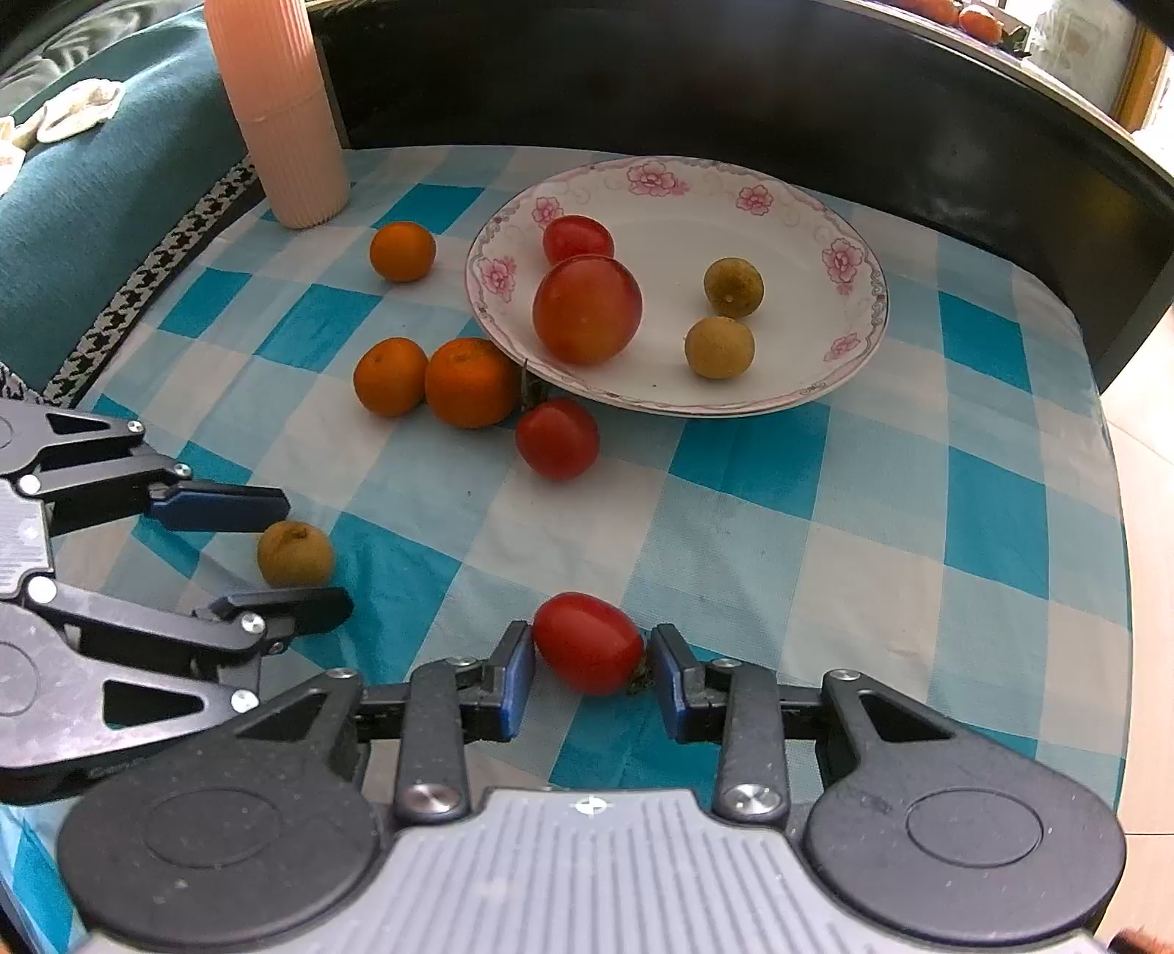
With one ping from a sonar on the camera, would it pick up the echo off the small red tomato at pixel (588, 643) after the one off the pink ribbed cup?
no
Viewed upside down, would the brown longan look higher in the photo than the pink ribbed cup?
yes
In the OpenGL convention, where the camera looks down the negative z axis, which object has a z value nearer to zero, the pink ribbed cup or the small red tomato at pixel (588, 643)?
the small red tomato
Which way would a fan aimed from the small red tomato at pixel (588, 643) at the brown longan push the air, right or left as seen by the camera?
left
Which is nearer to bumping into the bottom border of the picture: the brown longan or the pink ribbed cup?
the brown longan
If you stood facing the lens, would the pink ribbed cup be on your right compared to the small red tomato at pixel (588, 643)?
yes
